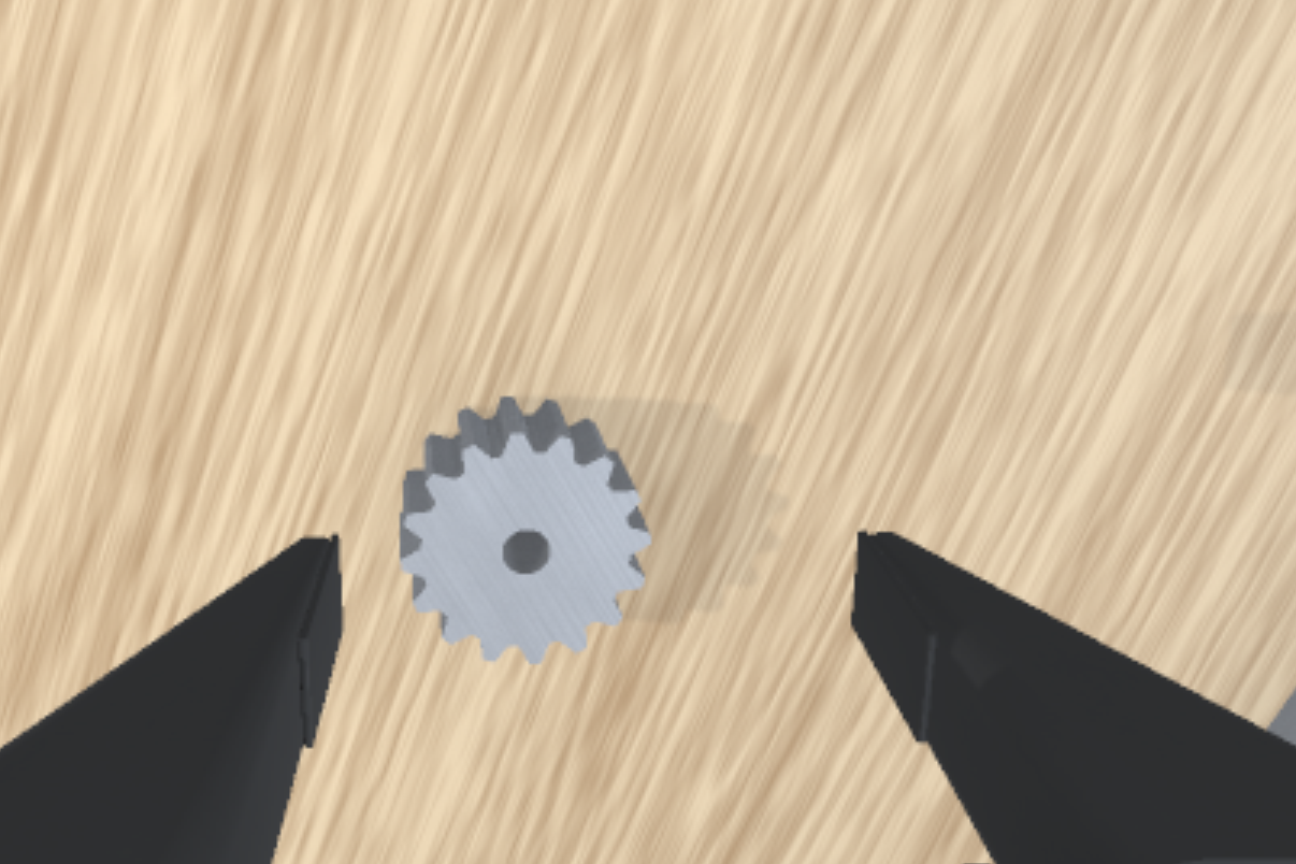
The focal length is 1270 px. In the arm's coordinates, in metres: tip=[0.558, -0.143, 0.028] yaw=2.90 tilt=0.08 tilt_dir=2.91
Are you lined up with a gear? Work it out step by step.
Gear: pixel (507, 498)
Spot straight below the gripper: (516, 339)
Gap right in the image ≈ -0.003 m
Gap up in the image ≈ -0.024 m
Image right, in the arm's axes = (cos(yaw), sin(yaw)) = (cos(2.90), sin(2.90)) = (-0.971, 0.239)
Image up, in the arm's axes = (-sin(yaw), cos(yaw)) = (-0.239, -0.971)
Move = gap right · image right + gap up · image up = -0.003 · (-0.971, 0.239) + (-0.024) · (-0.239, -0.971) = (0.009, 0.023) m
New position = tip + move = (0.558, -0.143) + (0.009, 0.023) = (0.567, -0.120) m
Length of the move = √(0.009² + 0.023²) = 0.025 m
Lined up (within 0.02 m)? 0.025 ≥ 0.02, so no
